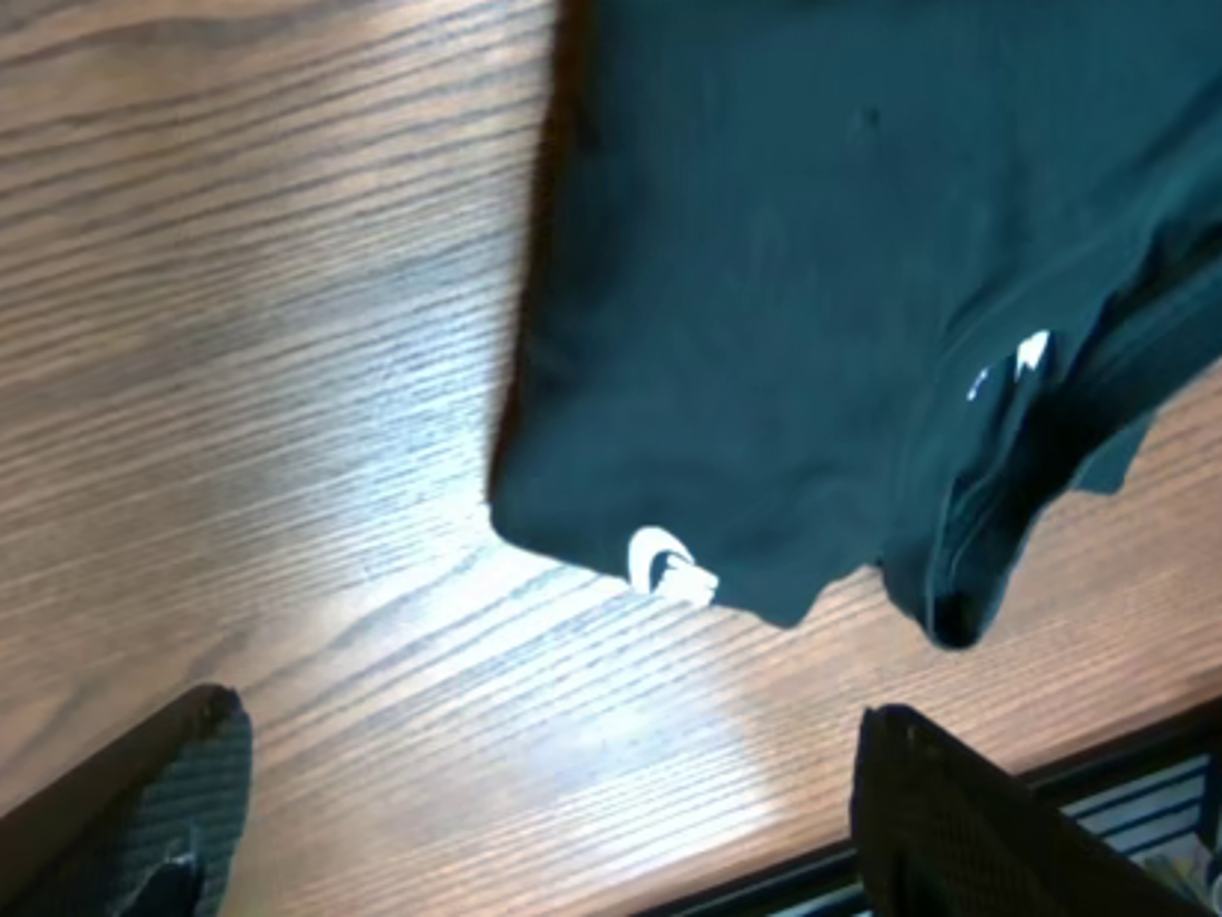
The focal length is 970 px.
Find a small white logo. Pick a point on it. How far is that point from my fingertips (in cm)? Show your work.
Where the fingertips would meet: pixel (549, 737), depth ≈ 9.5 cm
Small white logo: pixel (662, 574), depth ≈ 27.8 cm
Forward = object depth - fingertip depth = 27.8 - 9.5 = 18.3 cm
Right of the fingertips ≈ 3.1 cm
Down from the fingertips ≈ 1.7 cm
Straight-line distance = √(forward² + right² + down²) = √(18.3² + 3.1² + 1.7²) = 18.6 cm
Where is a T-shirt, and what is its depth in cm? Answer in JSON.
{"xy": [920, 241], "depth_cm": 23.9}
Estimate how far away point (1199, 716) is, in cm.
40.0
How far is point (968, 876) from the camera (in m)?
0.071
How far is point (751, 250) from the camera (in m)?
0.231
